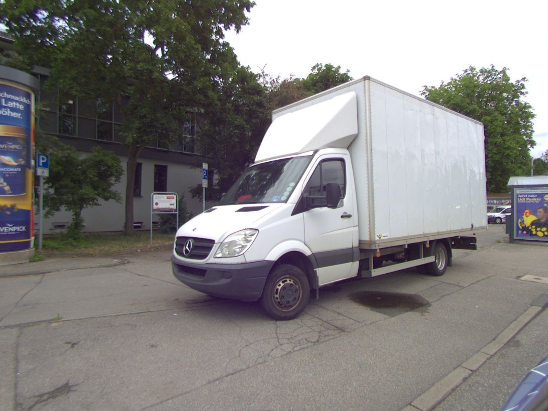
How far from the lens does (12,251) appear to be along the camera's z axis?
24.2 ft

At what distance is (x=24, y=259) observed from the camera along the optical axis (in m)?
7.62

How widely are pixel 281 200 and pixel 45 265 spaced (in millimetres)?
5754

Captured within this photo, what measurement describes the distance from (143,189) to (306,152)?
15030 mm

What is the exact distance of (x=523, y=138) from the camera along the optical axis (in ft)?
117

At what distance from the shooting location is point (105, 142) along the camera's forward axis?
16.5 m

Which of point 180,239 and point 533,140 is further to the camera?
point 533,140

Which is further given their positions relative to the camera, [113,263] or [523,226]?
[523,226]

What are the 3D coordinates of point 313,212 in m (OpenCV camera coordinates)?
(0.54, 0.09, 4.65)

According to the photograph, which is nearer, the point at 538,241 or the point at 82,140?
the point at 538,241

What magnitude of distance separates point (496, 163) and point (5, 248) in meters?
40.9

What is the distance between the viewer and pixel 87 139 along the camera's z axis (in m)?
15.9

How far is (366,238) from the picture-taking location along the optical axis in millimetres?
5341

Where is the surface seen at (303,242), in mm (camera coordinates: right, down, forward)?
(380, 462, 4452)

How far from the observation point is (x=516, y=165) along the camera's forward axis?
119 feet

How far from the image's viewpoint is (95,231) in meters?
15.9

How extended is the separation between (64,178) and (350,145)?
33.7ft

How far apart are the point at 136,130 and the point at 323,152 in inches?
332

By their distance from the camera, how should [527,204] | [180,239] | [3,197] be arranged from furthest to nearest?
1. [527,204]
2. [3,197]
3. [180,239]

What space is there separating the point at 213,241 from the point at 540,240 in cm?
1585

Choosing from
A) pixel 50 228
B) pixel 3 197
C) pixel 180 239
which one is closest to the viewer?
pixel 180 239

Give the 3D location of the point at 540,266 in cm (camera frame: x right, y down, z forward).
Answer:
(653, 144, 846)

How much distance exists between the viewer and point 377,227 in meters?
5.22
